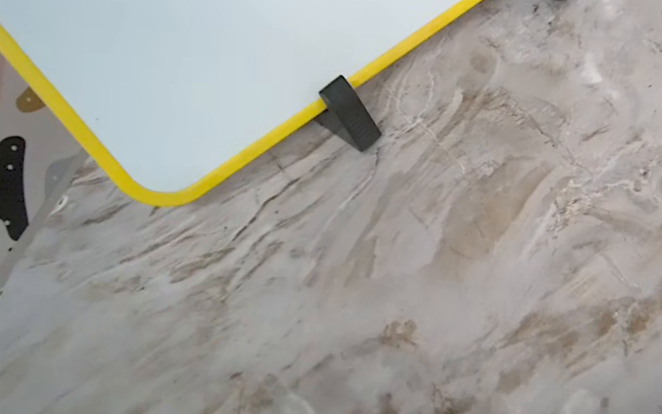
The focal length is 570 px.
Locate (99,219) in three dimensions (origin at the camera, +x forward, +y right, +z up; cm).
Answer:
(30.8, -9.9, -0.5)

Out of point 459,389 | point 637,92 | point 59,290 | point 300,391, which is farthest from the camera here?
point 59,290

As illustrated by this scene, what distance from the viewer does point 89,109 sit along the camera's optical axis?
0.820 ft

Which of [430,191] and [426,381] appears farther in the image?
[430,191]

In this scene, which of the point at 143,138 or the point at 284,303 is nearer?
the point at 284,303

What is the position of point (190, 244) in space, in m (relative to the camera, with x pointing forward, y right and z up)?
(0.275, -0.055, -0.015)

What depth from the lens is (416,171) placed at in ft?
0.822

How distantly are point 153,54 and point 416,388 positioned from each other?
0.513 ft

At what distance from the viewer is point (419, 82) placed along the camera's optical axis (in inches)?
11.30

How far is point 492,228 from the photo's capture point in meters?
0.216

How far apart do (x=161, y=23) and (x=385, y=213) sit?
109mm

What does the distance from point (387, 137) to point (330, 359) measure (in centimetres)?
10.3

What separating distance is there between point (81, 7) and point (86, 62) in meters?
0.018

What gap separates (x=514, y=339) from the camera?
186 millimetres

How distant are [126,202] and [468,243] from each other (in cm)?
17.0

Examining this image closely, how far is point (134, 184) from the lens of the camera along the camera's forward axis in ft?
0.856

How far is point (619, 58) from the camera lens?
24.6 centimetres

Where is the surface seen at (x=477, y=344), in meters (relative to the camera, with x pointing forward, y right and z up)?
(0.190, 0.050, -0.044)

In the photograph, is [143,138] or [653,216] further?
[143,138]

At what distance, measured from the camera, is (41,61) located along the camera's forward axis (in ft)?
0.798

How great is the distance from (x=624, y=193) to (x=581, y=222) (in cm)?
2.2

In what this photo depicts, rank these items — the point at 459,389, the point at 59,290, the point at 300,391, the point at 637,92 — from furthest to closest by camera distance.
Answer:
the point at 59,290, the point at 637,92, the point at 300,391, the point at 459,389

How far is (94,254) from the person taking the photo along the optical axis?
293 millimetres
